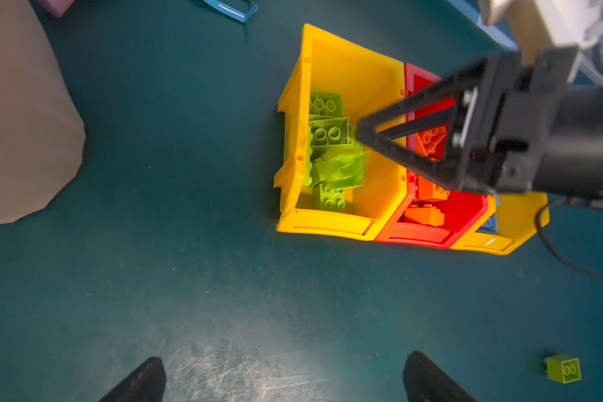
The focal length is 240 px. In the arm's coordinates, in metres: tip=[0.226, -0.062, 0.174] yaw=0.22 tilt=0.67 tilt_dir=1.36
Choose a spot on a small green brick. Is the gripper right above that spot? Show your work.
Small green brick: at (329, 198)
Where the gripper would land: (229, 297)
Gap right in the image: about 0.107 m
Gap up in the image: about 0.102 m
Image right, in the arm's axes = (cos(yaw), sin(yaw)) = (cos(0.22), sin(0.22)) = (0.976, 0.218)
Image up, in the arm's axes = (-sin(yaw), cos(yaw)) = (-0.218, 0.976)
Move = gap right * image right + gap up * image up = 0.107 * (0.976, 0.218) + 0.102 * (-0.218, 0.976) = (0.082, 0.123) m
New position = tip + move = (0.226, -0.062) + (0.082, 0.123) = (0.308, 0.061) m
Distance to move = sqrt(0.082^2 + 0.123^2) = 0.148 m
Lined up (within 0.02 m)? 0.148 >= 0.02, so no
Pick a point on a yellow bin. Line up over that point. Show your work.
Yellow bin: at (338, 67)
Where the gripper would land: (229, 297)
Gap right in the image: about 0.102 m
Gap up in the image: about 0.229 m
Image right, in the arm's axes = (cos(yaw), sin(yaw)) = (cos(0.22), sin(0.22)) = (0.976, 0.218)
Image up, in the arm's axes = (-sin(yaw), cos(yaw)) = (-0.218, 0.976)
Move = gap right * image right + gap up * image up = 0.102 * (0.976, 0.218) + 0.229 * (-0.218, 0.976) = (0.050, 0.246) m
New position = tip + move = (0.226, -0.062) + (0.050, 0.246) = (0.276, 0.184) m
Distance to move = sqrt(0.050^2 + 0.246^2) = 0.251 m
Lined up before the move (within 0.02 m)? 0.251 >= 0.02, so no
